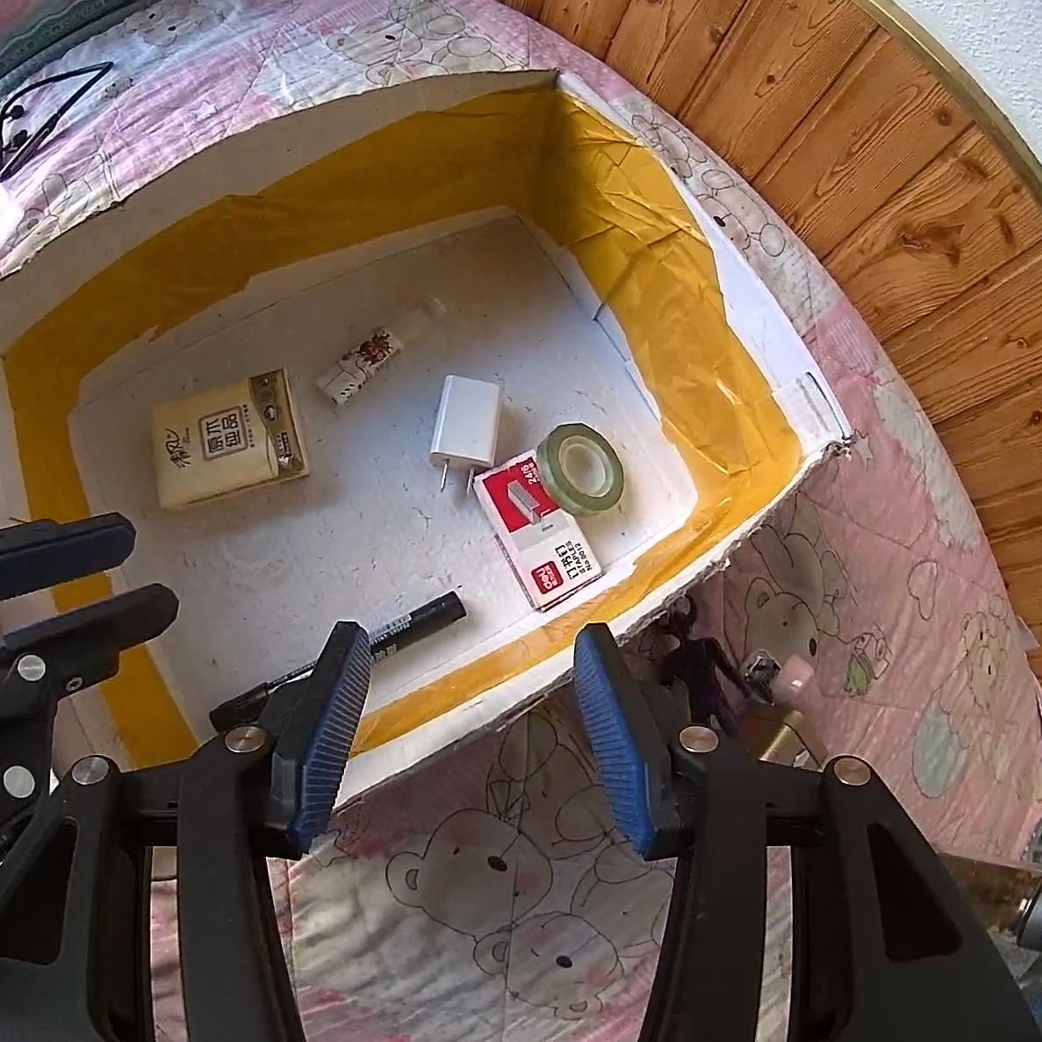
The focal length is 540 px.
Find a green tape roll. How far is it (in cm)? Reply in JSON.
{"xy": [580, 469], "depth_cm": 26.6}
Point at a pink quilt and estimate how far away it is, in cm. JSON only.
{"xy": [477, 901], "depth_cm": 22.5}
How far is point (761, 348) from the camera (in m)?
0.198
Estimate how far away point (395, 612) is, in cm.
25.3
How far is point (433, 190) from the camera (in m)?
0.260
